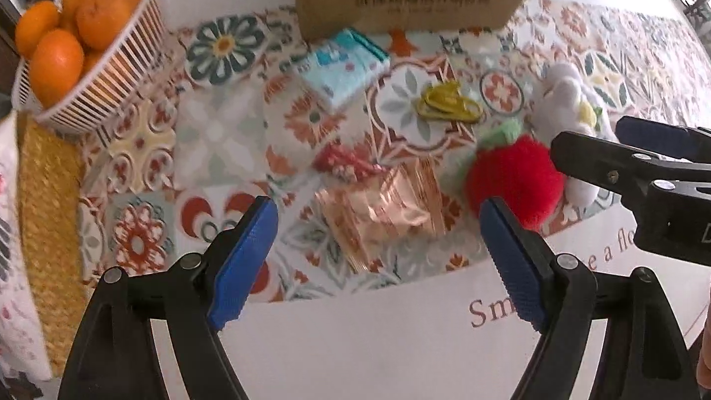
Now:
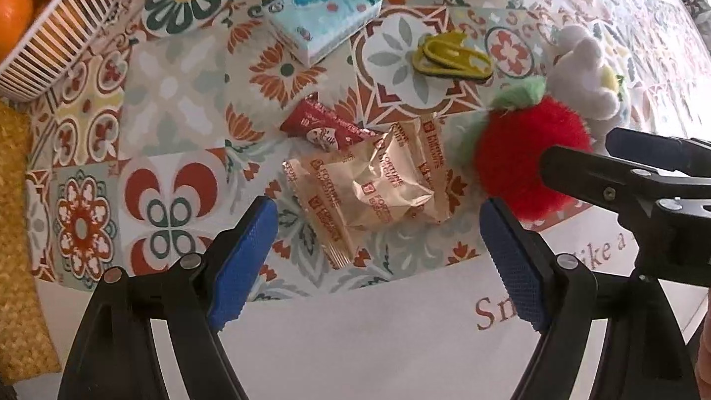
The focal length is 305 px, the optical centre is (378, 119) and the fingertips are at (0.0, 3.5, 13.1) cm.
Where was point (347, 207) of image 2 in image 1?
[363, 225]
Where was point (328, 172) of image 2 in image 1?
[349, 199]
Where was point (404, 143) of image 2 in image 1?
[407, 177]
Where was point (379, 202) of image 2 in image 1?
[388, 222]
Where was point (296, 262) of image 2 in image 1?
[324, 269]
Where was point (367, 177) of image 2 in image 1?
[378, 203]
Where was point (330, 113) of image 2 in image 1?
[350, 154]
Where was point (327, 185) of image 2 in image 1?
[348, 209]
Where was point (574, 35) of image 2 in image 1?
[557, 74]
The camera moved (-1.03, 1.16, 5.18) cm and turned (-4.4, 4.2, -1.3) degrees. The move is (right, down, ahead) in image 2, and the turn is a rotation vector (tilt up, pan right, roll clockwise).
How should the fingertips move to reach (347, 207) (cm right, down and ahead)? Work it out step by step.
Same point in image 1: (363, 225)
Lens distortion: small
With the camera's turn undone = (363, 225) rotated by (4.4, -4.2, 1.3) degrees = (339, 199)
Disparity in x = 339 - 347 = -8 px, too small to triangulate
Depth by eye ≈ 14.8 cm
Right of the camera ≈ -1.6 cm
Down from the camera ≈ 4.4 cm
Offset = (right, down, depth) - fingertips = (-1.6, 4.4, 14.8) - (0.0, 3.5, 13.1) = (-1.6, 0.9, 1.7) cm
Is that point where the fingertips would close? maybe
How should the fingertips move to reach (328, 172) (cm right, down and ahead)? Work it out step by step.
Same point in image 1: (349, 199)
Lens distortion: small
With the camera's turn undone = (349, 199) rotated by (4.4, -4.2, 1.3) degrees = (325, 174)
Disparity in x = 325 - 328 = -3 px, too small to triangulate
Depth by eye ≈ 15.2 cm
Right of the camera = (x - centre x) · depth / focal length = (328 - 378) · 15.2 / 305 = -2.5 cm
Down from the camera = (y - centre y) · depth / focal length = (172 - 119) · 15.2 / 305 = 2.6 cm
Offset = (right, down, depth) - fingertips = (-2.5, 2.6, 15.2) - (0.0, 3.5, 13.1) = (-2.5, -0.9, 2.1) cm
Is that point where the fingertips would close? no
